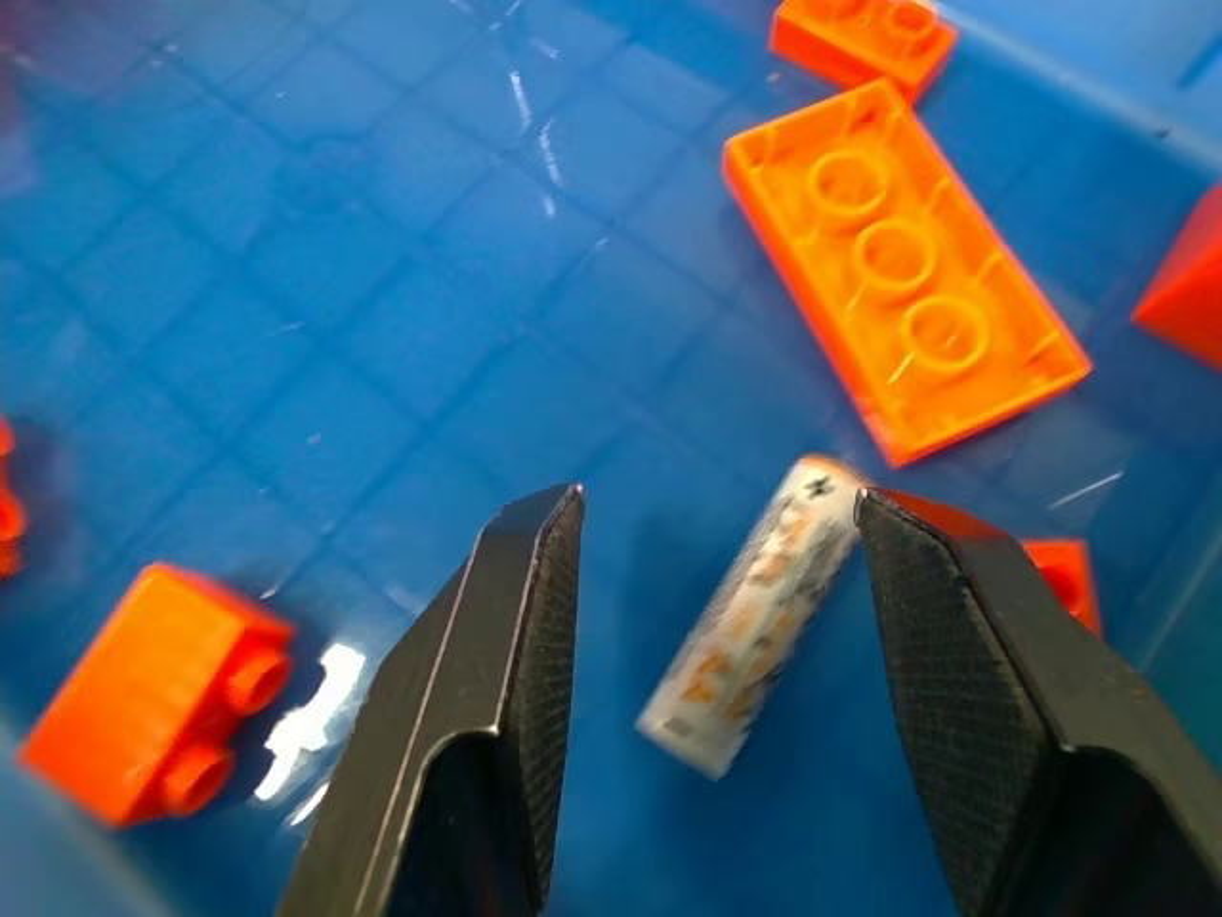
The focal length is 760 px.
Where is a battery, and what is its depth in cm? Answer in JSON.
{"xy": [711, 696], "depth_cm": 10.3}
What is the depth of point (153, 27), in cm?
16.8
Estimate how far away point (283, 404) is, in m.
0.135
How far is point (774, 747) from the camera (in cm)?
11.0
